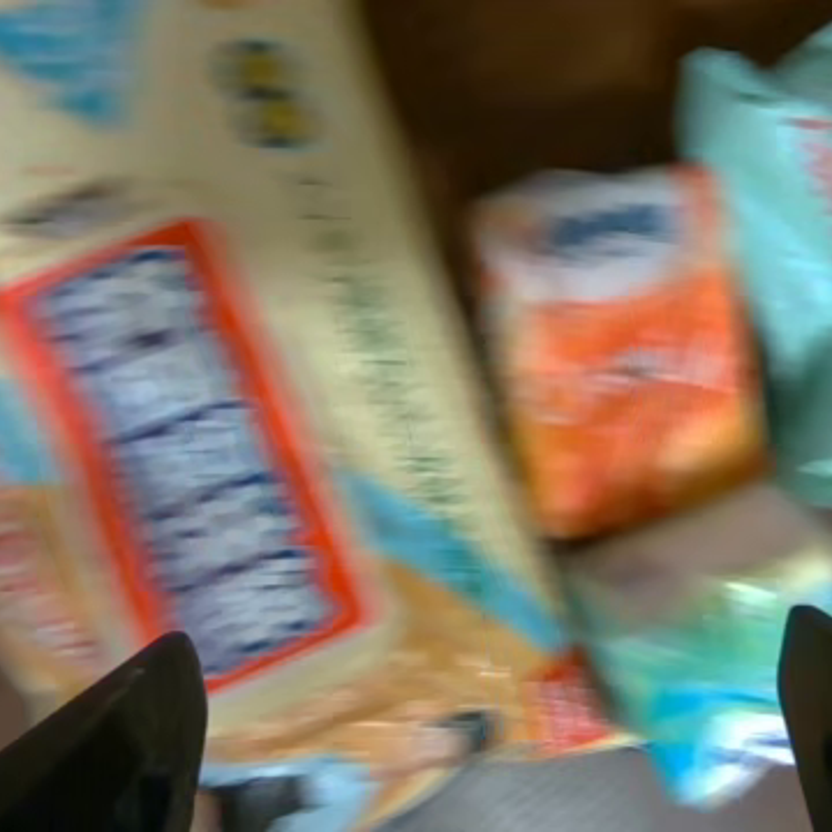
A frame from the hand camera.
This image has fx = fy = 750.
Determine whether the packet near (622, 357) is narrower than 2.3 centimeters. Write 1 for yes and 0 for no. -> 0
